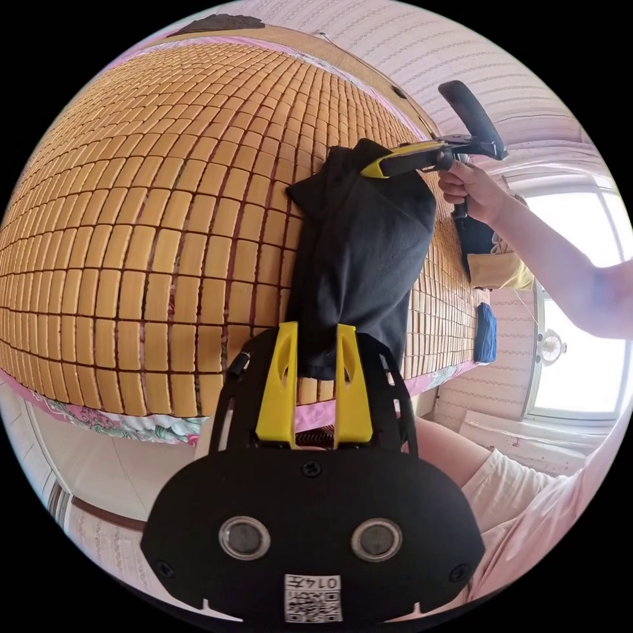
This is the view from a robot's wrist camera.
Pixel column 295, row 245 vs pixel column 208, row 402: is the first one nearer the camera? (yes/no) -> no
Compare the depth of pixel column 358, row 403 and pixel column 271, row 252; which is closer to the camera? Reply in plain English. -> The closer one is pixel column 358, row 403.
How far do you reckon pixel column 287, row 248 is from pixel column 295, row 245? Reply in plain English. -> 1.1 cm
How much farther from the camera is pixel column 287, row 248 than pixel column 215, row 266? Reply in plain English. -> That's about 3.6 cm.
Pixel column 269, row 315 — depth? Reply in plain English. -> Depth: 17.4 cm.
